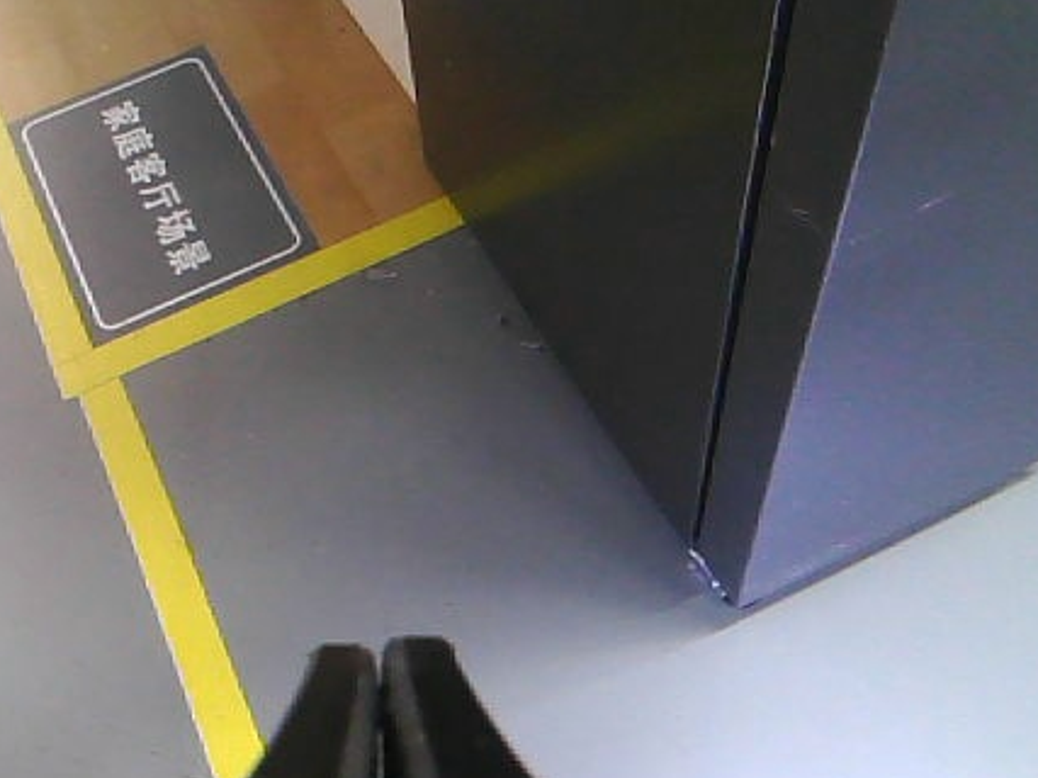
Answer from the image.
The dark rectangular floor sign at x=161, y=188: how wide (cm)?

Looks like 28.1cm.

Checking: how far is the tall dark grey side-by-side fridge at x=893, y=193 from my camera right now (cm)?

About 65.2cm from the camera.

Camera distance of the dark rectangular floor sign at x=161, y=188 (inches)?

It's about 60.1in away.

